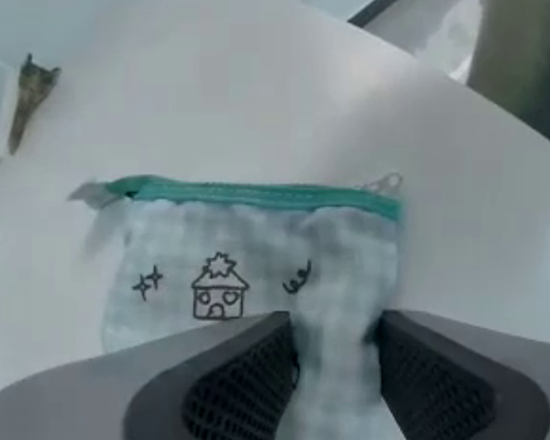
**Question:** Checking: how far is the surface at [291, 114] from my camera right now? Reply in plain English.
**Answer:** 6.4 inches, roughly.

**Question:** How far back from the lens is the surface at [289, 238]? Reply in plain English.
**Answer:** That's 5.0 inches.

**Question:** Work out how far the surface at [323, 260] is from the pouch cloth at [330, 374]. Reply in plain English.
**Answer:** My estimate is 2.0 inches.

**Question:** Locate the teal zipper and estimate the distance from the camera (inches).
**Answer:** [245, 194], 5.3 inches

